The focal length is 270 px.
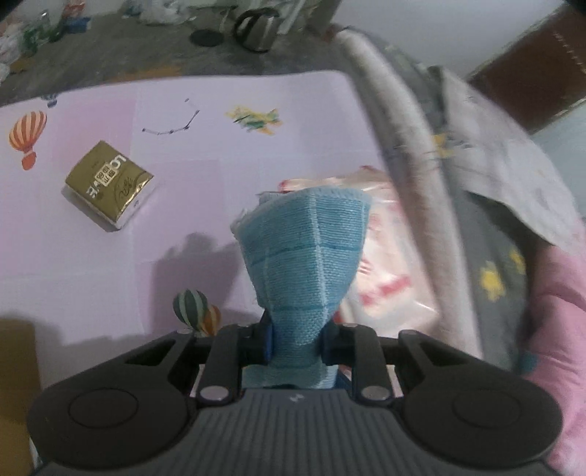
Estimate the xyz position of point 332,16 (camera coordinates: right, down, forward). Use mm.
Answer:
(203, -1287, 1082)

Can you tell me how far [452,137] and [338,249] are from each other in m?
0.41

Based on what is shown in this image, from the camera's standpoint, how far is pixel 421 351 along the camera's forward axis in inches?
2.99

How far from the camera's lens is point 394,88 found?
0.33 m

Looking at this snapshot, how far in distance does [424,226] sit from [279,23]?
113.6cm

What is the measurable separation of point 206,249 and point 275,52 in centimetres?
119.2

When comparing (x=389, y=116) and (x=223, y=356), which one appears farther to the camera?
(x=389, y=116)

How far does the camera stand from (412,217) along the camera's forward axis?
306 mm

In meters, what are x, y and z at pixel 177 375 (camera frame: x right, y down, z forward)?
(-0.035, 0.037, 0.069)

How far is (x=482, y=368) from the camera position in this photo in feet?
0.20

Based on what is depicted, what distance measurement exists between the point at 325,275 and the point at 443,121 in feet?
1.42

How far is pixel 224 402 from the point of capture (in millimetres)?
58

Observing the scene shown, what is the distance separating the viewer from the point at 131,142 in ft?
0.76

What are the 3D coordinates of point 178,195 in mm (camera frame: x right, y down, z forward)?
(-110, -52, 238)

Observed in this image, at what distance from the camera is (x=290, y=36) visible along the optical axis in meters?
1.10

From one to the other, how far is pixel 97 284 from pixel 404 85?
1.541 ft

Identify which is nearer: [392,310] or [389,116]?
[392,310]

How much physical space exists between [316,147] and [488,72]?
2699mm

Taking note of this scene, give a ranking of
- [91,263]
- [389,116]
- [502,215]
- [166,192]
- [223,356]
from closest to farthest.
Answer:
[223,356] < [91,263] < [166,192] < [389,116] < [502,215]

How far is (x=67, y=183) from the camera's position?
173 millimetres

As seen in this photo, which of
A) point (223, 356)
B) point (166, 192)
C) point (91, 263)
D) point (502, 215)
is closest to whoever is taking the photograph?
point (223, 356)

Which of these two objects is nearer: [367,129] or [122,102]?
[122,102]

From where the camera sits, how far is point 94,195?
18.0 cm
